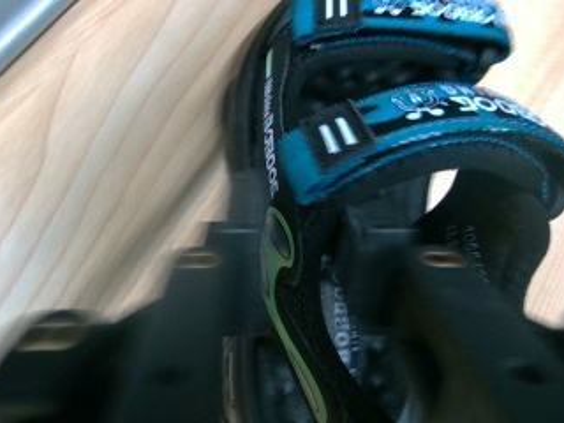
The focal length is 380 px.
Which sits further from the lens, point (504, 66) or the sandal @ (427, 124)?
point (504, 66)
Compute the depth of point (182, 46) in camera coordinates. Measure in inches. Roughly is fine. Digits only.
6
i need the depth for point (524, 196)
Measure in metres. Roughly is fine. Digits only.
0.10
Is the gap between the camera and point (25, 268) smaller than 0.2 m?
Yep
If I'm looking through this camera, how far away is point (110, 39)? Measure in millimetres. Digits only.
153
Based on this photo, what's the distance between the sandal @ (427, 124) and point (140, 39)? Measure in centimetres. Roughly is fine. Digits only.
12
